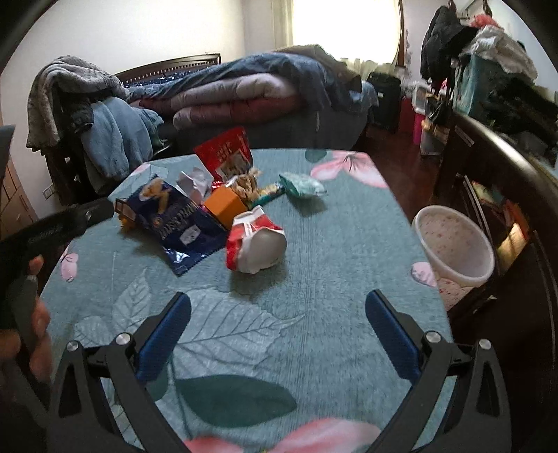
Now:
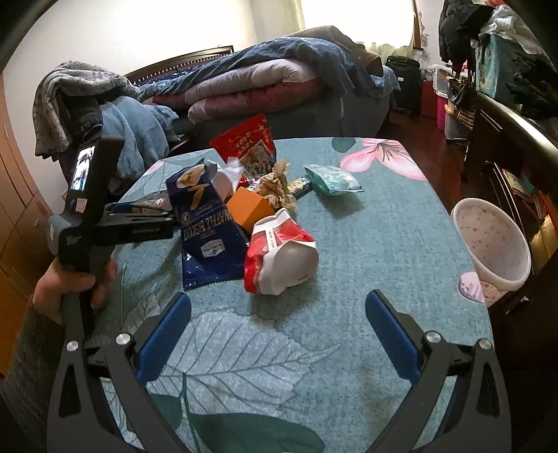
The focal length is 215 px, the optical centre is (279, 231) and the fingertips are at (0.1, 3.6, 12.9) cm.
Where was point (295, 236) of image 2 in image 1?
[268, 227]
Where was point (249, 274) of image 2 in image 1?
[230, 254]
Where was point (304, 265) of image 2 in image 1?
[275, 249]
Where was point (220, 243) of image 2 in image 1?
[195, 228]
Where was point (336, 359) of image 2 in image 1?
[301, 326]
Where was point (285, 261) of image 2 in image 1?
[260, 245]
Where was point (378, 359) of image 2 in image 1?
[338, 327]
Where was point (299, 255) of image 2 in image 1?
[271, 240]
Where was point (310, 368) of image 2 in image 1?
[281, 333]
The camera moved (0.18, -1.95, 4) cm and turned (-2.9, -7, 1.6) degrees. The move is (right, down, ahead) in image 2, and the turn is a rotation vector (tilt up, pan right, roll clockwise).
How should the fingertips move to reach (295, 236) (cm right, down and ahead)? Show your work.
In image 1: (268, 227)
Lens distortion: small
Corrected for the turn = (268, 227) rotated by (2.9, 7, -1.6) degrees = (294, 216)
Parallax in y = 216 - 236 = -20 px
Pixels from centre = 216 - 231 = -15 px
Depth = (focal length * move down - pixels from centre * move ahead) / parallax = (215 * (-1.95) - (-15) * 4) / (-20) = (-419.25 - (-60)) / (-20) = -359.25 / (-20) = 18.0 cm
Right of the camera = (x - centre x) * depth / focal length = (295 - 279) * 18.0 / 215 = 1.3 cm
Down from the camera = (y - centre y) * depth / focal length = (236 - 231) * 18.0 / 215 = 0.4 cm
Offset = (right, down, depth) - fingertips = (1.3, 0.4, 18.0) - (0.1, 3.6, 12.9) = (1.2, -3.2, 5.1) cm
Between the fingers? no
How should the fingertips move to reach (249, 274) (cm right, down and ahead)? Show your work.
In image 1: (230, 254)
Lens distortion: small
Corrected for the turn = (230, 254) rotated by (2.9, 7, -1.6) degrees = (258, 244)
Parallax in y = 244 - 274 = -30 px
Pixels from centre = 244 - 231 = 13 px
Depth = (focal length * move down - pixels from centre * move ahead) / parallax = (215 * (-1.95) - 13 * 4) / (-30) = (-419.25 - 52) / (-30) = -471.25 / (-30) = 15.7 cm
Right of the camera = (x - centre x) * depth / focal length = (249 - 279) * 15.7 / 215 = -2.2 cm
Down from the camera = (y - centre y) * depth / focal length = (274 - 231) * 15.7 / 215 = 3.1 cm
Offset = (right, down, depth) - fingertips = (-2.2, 3.1, 15.7) - (0.1, 3.6, 12.9) = (-2.3, -0.5, 2.8) cm
Between the fingers? no
